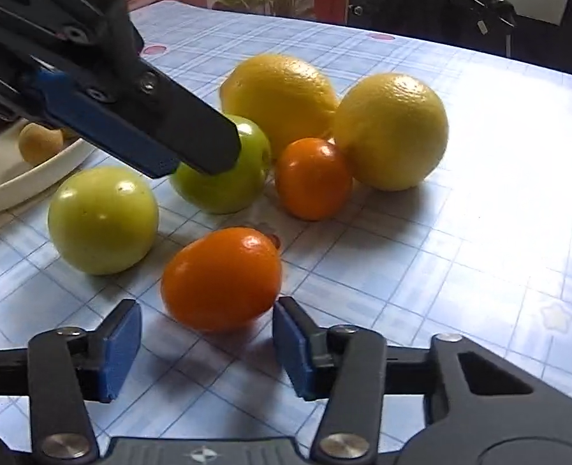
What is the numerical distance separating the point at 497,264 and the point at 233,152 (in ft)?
0.414

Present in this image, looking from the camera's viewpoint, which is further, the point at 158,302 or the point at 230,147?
the point at 158,302

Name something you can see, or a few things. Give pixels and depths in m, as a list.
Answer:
- orange tangerine (222, 279): 0.154 m
- small orange (313, 180): 0.204 m

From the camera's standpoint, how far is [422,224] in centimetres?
21.7

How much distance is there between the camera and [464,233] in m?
0.211

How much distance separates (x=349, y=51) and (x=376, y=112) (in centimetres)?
22.0

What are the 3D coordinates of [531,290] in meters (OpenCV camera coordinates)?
(0.104, 0.026, 0.182)

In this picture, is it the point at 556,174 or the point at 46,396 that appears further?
the point at 556,174

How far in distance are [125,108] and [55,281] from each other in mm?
113

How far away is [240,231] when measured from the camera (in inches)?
6.56

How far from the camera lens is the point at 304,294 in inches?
7.45

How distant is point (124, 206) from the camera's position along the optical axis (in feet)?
0.602

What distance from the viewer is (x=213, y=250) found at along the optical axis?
0.517ft

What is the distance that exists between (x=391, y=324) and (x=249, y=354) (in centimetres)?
5.4

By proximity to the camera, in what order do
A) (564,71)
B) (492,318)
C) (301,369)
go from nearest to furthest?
(301,369) → (492,318) → (564,71)

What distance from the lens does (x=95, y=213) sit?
0.179 m

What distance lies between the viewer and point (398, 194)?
0.236 metres

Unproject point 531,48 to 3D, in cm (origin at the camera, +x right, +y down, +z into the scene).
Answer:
(53.1, -36.3, 85.6)
